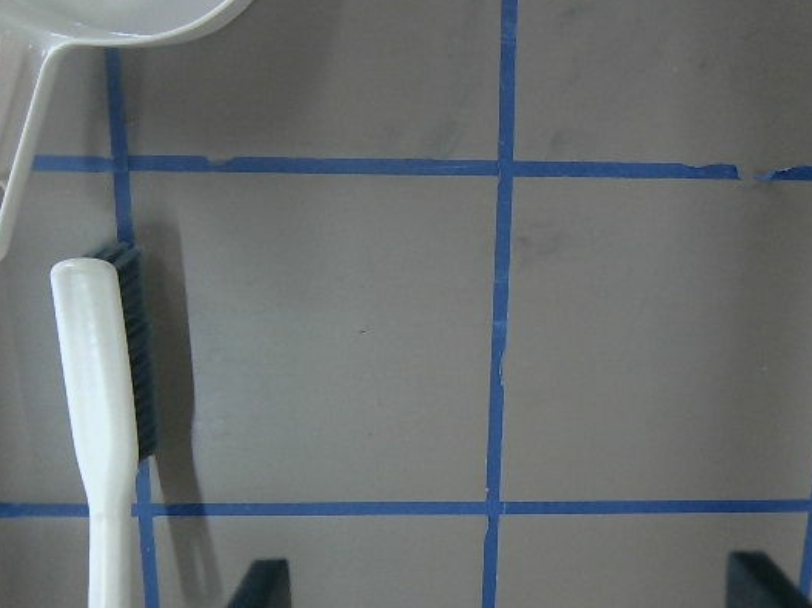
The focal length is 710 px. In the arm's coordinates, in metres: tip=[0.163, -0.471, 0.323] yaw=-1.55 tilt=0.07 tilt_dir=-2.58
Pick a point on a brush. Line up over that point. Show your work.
Brush: pixel (97, 290)
Going straight down, the gripper lands at: (454, 326)
Gap right in the picture ≈ -0.207 m
Gap up in the picture ≈ 0.035 m
Picture right, in the arm's axes = (cos(yaw), sin(yaw)) = (cos(-1.55), sin(-1.55)) = (0.021, -1.000)
Picture up, in the arm's axes = (-sin(yaw), cos(yaw)) = (1.000, 0.021)
Move = gap right × picture right + gap up × picture up = -0.207 × (0.021, -1.000) + 0.035 × (1.000, 0.021) = (0.031, 0.208) m
New position = tip + move = (0.163, -0.471) + (0.031, 0.208) = (0.194, -0.263) m
Length of the move = √(0.031² + 0.208²) = 0.210 m
Lined up to begin with (within 0.02 m)? 0.210 ≥ 0.02, so no
